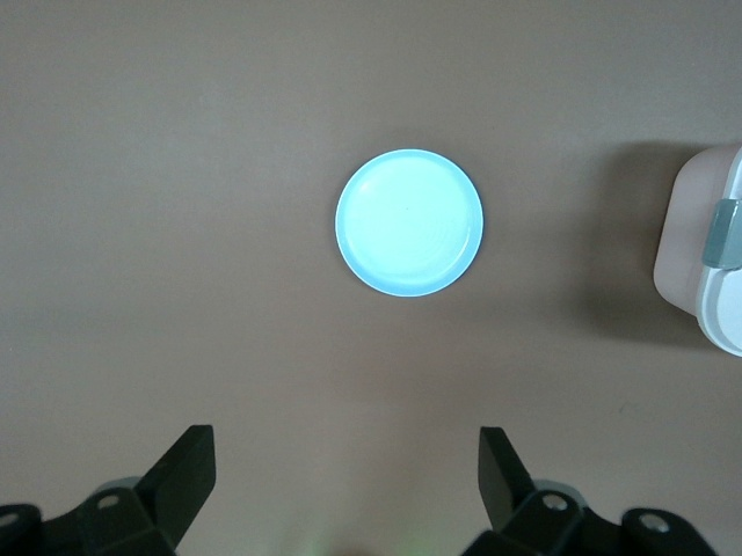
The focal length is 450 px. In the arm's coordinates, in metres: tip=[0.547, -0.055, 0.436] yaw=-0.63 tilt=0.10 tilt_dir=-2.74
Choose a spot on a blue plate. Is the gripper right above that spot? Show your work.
Blue plate: at (408, 222)
Spot straight below the gripper: (383, 273)
Offset right in the image ≈ 0.034 m
Offset up in the image ≈ 0.066 m
Image right, in the arm's axes = (cos(yaw), sin(yaw)) = (cos(-0.63), sin(-0.63)) = (0.808, -0.589)
Image up, in the arm's axes = (-sin(yaw), cos(yaw)) = (0.589, 0.808)
Move = offset right · image right + offset up · image up = 0.034 · (0.808, -0.589) + 0.066 · (0.589, 0.808) = (0.066, 0.033) m
Goal = tip + move = (0.547, -0.055) + (0.066, 0.033) = (0.613, -0.022) m
Distance to move = √(0.066² + 0.033²) = 0.074 m
Lined up (within 0.02 m)? 0.074 ≥ 0.02, so no
